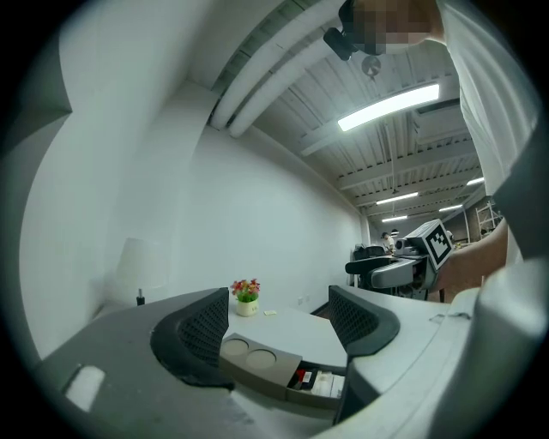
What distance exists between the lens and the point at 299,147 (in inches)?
81.75

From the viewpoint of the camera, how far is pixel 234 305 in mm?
706

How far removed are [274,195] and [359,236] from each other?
13.338 ft

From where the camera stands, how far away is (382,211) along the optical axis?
4000 millimetres

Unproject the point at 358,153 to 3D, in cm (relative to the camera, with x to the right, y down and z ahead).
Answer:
(166.8, -138.3, 221.9)

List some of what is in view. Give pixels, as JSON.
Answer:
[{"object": "box", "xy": [258, 365]}]

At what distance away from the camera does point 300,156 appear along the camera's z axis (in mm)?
2104

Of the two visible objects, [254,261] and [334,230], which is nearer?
[254,261]

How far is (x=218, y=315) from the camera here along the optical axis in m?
0.066

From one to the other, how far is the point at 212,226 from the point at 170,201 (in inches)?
16.97

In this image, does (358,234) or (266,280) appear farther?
(358,234)

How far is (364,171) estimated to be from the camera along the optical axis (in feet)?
8.833

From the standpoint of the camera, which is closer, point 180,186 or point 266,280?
point 180,186

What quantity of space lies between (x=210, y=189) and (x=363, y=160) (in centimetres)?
303.7

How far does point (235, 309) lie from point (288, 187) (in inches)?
64.11

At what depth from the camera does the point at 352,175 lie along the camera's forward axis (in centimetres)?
291.2

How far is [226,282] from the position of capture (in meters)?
1.047

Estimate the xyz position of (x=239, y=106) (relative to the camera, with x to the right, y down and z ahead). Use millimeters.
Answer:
(-447, -1350, 1208)
